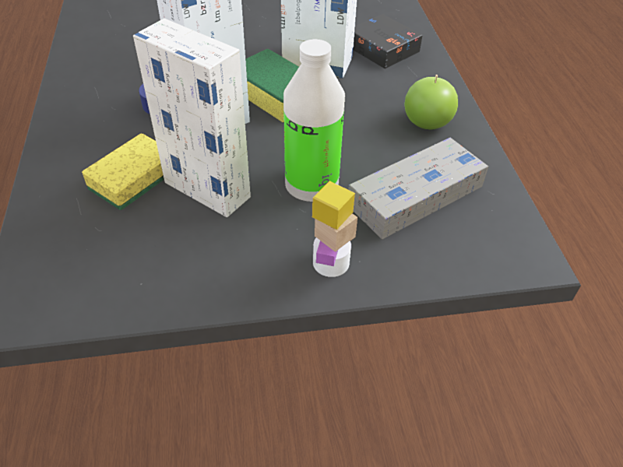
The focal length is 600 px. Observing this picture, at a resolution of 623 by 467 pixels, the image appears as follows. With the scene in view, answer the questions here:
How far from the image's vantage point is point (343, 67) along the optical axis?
0.84 meters

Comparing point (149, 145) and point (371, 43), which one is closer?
point (149, 145)

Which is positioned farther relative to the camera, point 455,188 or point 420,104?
point 420,104

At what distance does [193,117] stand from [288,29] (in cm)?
30.2

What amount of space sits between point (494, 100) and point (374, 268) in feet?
6.50

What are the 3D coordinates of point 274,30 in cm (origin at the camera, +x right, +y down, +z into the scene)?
(-5.8, -31.9, 93.8)

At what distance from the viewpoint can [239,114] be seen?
0.59 meters

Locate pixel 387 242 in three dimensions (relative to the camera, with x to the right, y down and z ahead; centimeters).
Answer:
(8.1, 1.0, 63.9)

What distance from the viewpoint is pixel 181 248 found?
2.058 ft

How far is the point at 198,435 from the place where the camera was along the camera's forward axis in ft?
4.67

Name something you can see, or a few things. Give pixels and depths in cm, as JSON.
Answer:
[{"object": "box", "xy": [196, 113], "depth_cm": 57.3}, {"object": "block", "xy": [332, 205], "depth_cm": 53.5}, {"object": "bottle", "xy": [312, 123], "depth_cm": 59.9}]

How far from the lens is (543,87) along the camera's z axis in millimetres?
2456

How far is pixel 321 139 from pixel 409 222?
13.4 cm

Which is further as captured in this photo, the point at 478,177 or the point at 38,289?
the point at 478,177

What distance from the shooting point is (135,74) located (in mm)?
847

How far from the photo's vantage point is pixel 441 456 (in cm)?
140.2

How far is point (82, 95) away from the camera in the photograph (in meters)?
0.81

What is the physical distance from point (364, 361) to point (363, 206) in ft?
3.27
